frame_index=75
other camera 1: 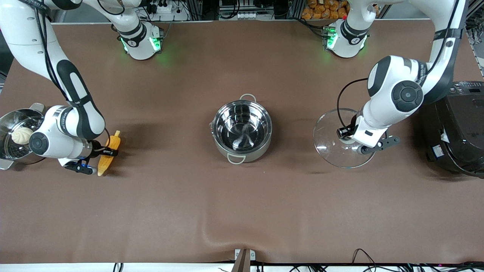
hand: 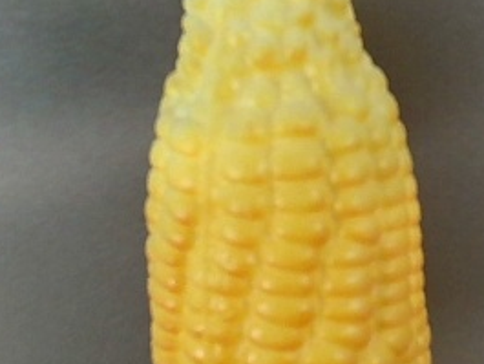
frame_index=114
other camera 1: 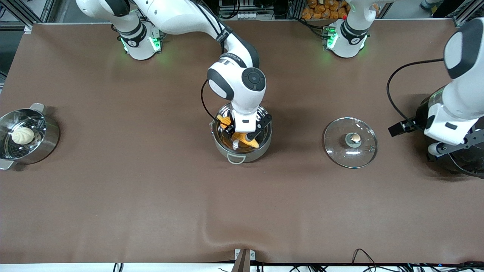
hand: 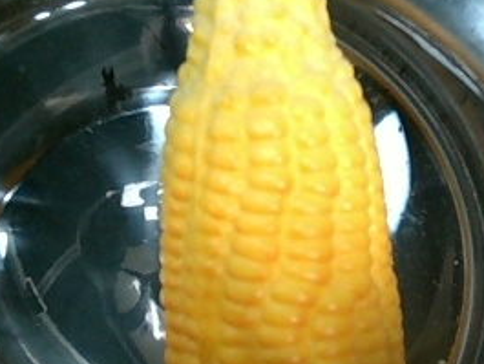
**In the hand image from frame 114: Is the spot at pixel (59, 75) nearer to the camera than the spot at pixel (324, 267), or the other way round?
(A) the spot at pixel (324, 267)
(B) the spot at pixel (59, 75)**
(A) the spot at pixel (324, 267)

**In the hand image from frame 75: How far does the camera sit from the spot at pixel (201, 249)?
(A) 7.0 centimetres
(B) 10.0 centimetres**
(B) 10.0 centimetres

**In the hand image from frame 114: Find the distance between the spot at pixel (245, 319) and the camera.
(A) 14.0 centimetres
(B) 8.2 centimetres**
(A) 14.0 centimetres

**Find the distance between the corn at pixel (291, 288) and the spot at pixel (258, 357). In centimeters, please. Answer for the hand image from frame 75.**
1.1 centimetres

